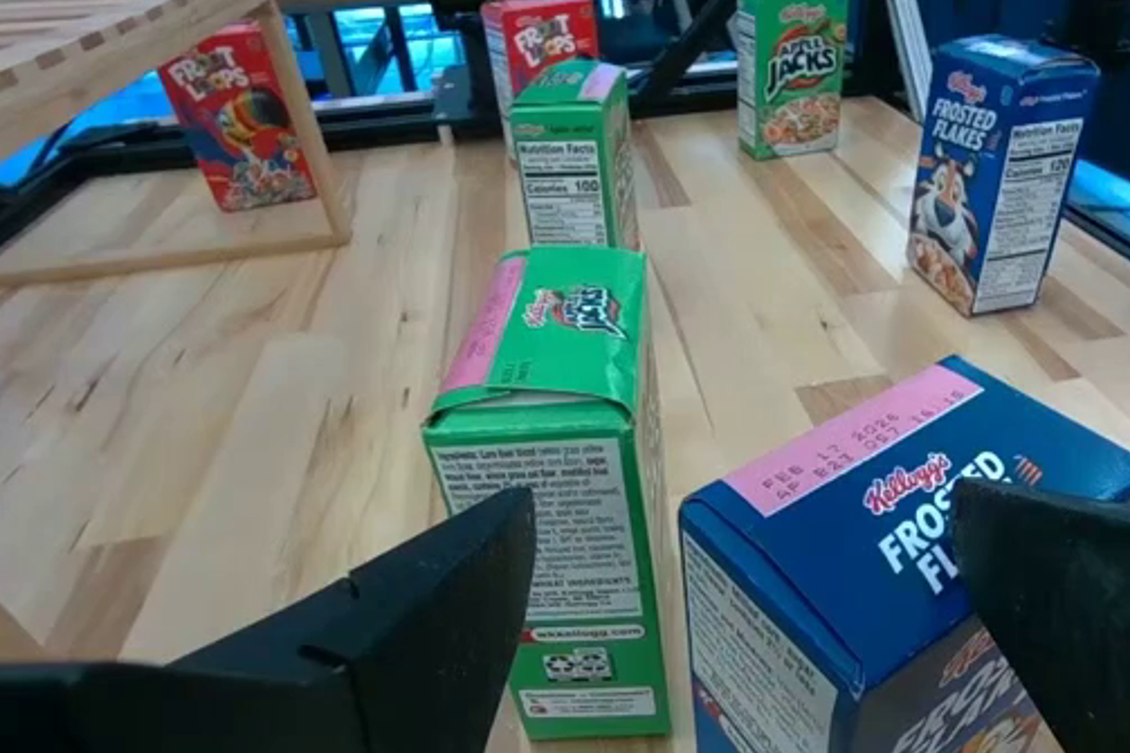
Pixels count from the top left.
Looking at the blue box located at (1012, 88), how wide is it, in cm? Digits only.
7.6
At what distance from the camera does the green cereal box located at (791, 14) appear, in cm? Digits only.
54.3
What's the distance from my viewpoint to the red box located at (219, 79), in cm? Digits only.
50.7
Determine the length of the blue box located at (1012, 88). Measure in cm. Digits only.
13.1
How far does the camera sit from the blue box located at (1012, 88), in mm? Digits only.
322
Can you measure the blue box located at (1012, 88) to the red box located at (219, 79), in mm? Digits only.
514
